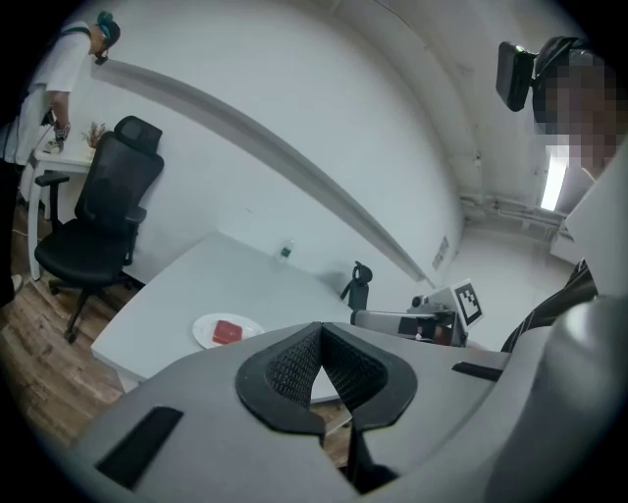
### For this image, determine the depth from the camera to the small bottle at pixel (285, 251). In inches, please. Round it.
43 inches, roughly.

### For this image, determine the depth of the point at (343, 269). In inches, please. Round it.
56 inches, roughly.

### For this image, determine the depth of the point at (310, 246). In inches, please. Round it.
48 inches, roughly.

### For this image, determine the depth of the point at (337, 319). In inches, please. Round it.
27 inches, roughly.

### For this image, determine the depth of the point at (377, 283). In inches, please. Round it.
67 inches, roughly.

